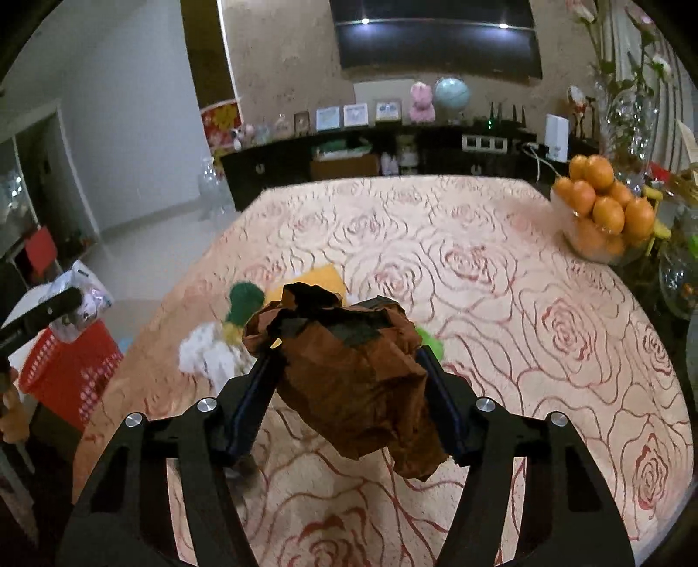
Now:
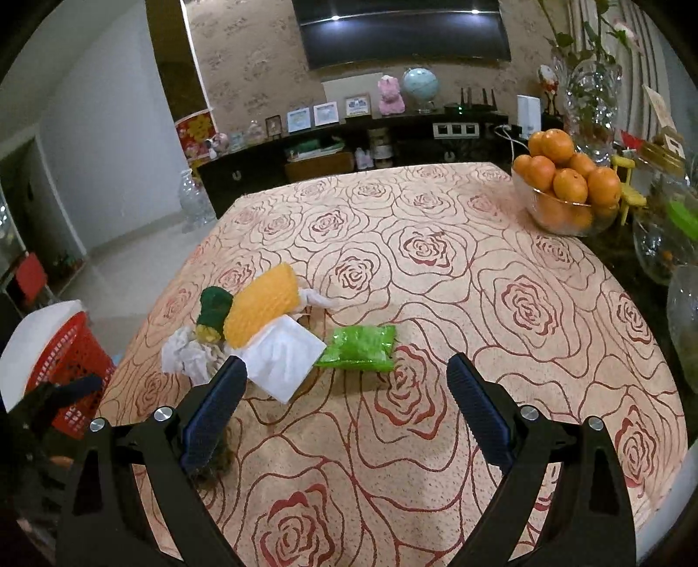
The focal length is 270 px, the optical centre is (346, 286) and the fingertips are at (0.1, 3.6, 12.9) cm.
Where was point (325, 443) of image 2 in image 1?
[366, 463]
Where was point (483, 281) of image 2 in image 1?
[524, 301]
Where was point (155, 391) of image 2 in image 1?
[168, 389]
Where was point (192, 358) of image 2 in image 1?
[217, 360]
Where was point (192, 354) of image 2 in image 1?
[217, 356]
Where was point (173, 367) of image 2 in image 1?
[193, 366]
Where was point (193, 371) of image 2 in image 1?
[217, 374]
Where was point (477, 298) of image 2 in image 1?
[519, 319]
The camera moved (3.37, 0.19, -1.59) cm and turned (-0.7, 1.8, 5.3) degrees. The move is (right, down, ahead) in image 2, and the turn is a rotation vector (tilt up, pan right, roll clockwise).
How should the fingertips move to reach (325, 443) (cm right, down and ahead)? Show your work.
Same point in image 1: (366, 463)
Lens distortion: too large to triangulate
Depth by eye ≈ 16.7 cm
Right of the camera ≈ -1.5 cm
Down from the camera ≈ 11.0 cm
Offset = (right, down, depth) - fingertips = (-1.5, 11.0, 16.7) - (0.1, 3.6, 12.9) = (-1.6, 7.4, 3.8) cm
Would closing now pinch that exact spot? no
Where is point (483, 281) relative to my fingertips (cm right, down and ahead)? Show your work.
Same point in image 1: (524, 301)
Lens distortion: too large to triangulate
Depth by eye ≈ 25.6 cm
Right of the camera ≈ 14.2 cm
Down from the camera ≈ -0.6 cm
Offset = (right, down, depth) - fingertips = (14.2, -0.6, 25.6) - (0.1, 3.6, 12.9) = (14.1, -4.2, 12.7) cm
Would closing now pinch that exact spot? no
